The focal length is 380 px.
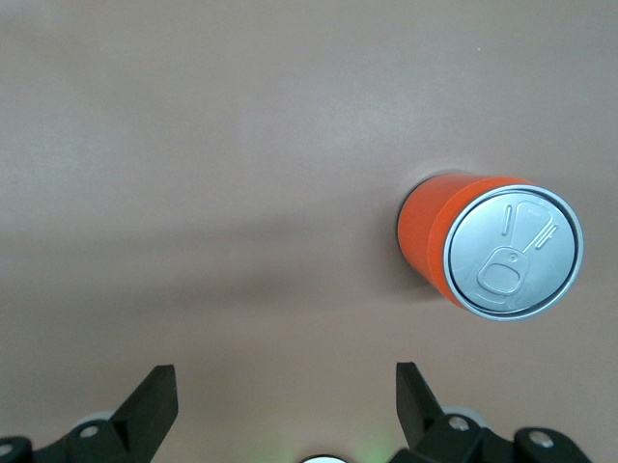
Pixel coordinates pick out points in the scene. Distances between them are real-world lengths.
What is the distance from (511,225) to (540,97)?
0.291m

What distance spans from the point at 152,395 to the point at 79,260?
0.629m

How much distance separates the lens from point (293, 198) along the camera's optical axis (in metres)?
0.626

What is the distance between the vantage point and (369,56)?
1.908 feet

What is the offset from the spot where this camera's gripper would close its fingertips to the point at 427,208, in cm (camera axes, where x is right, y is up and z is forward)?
(17.1, 9.3, 35.1)

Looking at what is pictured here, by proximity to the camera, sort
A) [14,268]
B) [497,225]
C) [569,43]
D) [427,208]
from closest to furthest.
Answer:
[497,225] < [427,208] < [569,43] < [14,268]

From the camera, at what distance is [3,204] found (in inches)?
24.78

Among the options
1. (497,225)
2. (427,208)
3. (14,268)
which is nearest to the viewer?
(497,225)

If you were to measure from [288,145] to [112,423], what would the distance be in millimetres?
539

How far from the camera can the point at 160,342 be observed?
0.678 meters

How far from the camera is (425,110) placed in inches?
23.49

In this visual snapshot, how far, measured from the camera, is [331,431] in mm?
711

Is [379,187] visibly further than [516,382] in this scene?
No

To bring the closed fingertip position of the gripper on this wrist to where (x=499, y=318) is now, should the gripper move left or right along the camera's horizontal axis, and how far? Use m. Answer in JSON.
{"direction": "right", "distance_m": 0.241}

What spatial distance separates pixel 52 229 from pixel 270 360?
44.5cm

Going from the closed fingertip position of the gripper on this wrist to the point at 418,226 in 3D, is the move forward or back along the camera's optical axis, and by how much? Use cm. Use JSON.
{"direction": "forward", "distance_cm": 36.3}

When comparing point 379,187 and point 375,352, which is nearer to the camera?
point 379,187

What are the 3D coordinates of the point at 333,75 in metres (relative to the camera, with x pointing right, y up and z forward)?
(0.035, 0.249, 0.588)

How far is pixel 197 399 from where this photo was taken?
70.0cm

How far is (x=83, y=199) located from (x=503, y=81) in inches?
28.16

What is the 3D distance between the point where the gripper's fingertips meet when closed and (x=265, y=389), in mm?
584

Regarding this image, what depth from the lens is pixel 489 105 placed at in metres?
0.594

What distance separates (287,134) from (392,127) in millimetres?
170

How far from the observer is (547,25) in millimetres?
570

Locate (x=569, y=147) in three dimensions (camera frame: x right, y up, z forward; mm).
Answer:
(421, 141, 605)

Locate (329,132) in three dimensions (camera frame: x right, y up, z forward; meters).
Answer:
(0.030, 0.163, 0.605)

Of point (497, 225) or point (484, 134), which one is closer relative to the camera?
point (497, 225)
